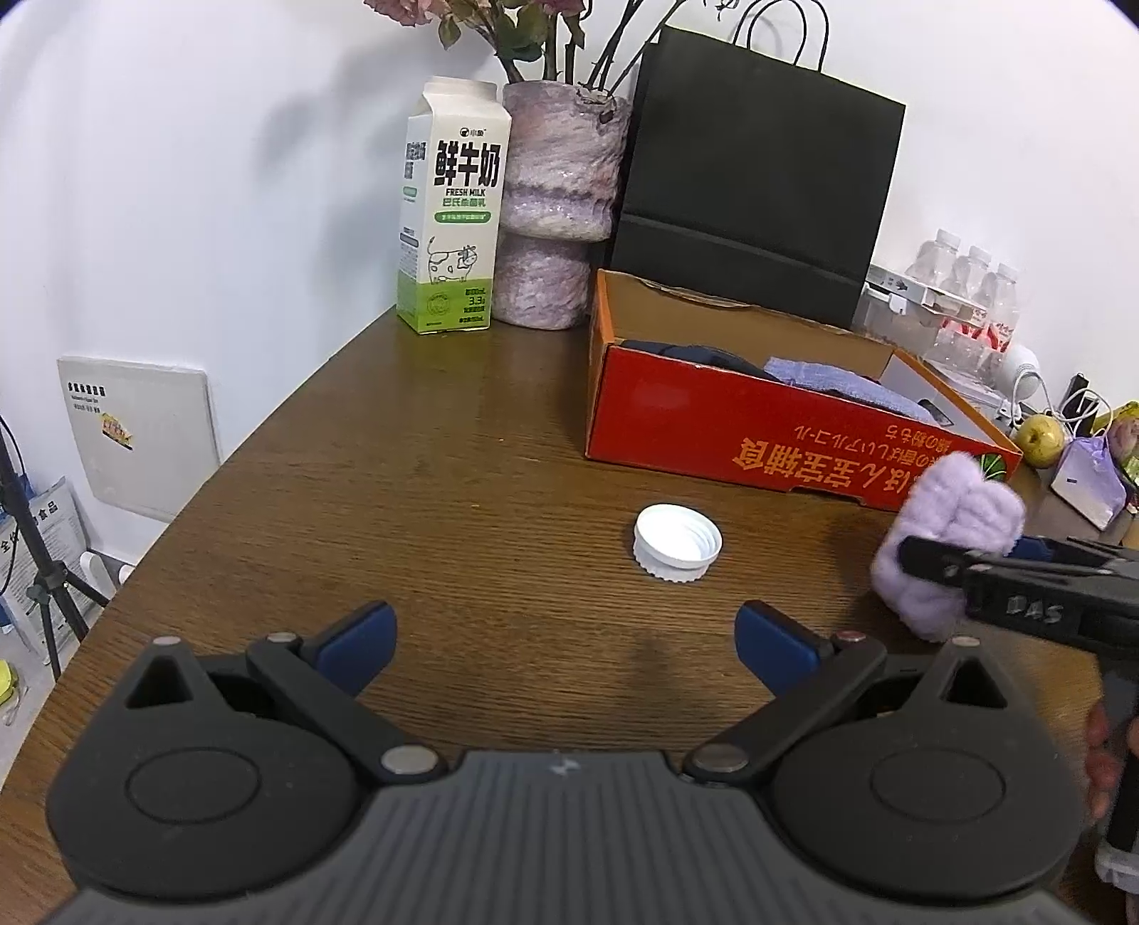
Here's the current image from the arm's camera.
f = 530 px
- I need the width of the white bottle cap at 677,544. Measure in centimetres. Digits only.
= 4.0
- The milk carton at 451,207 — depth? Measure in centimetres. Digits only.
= 39.2
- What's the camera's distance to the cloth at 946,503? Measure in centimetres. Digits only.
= 20.6
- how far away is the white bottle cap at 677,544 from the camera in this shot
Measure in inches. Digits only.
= 9.1
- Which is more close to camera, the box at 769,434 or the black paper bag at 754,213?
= box
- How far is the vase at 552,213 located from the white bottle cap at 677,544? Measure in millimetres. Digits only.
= 328
